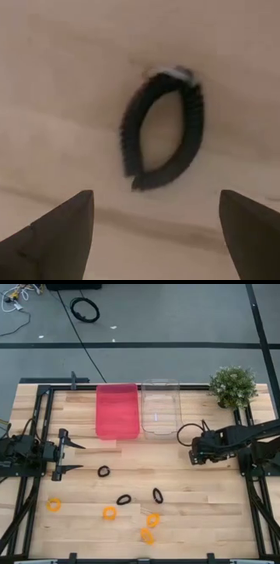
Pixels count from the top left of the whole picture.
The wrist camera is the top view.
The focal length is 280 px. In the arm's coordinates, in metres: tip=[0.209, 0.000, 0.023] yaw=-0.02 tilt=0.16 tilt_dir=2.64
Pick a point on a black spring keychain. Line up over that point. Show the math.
Black spring keychain: at (162, 130)
Going straight down, the gripper lands at: (164, 161)
Gap right in the picture ≈ -0.002 m
Gap up in the picture ≈ 0.018 m
Picture right, in the arm's axes = (cos(yaw), sin(yaw)) = (cos(-0.02), sin(-0.02)) = (1.000, -0.020)
Picture up, in the arm's axes = (-sin(yaw), cos(yaw)) = (0.020, 1.000)
Move = gap right × picture right + gap up × picture up = -0.002 × (1.000, -0.020) + 0.018 × (0.020, 1.000) = (-0.002, 0.018) m
Target = tip + move = (0.209, 0.000) + (-0.002, 0.018) = (0.207, 0.018) m
Distance to move = √((-0.002)² + 0.018²) = 0.018 m
Lined up before the move (within 0.02 m)? 0.018 < 0.02, so yes
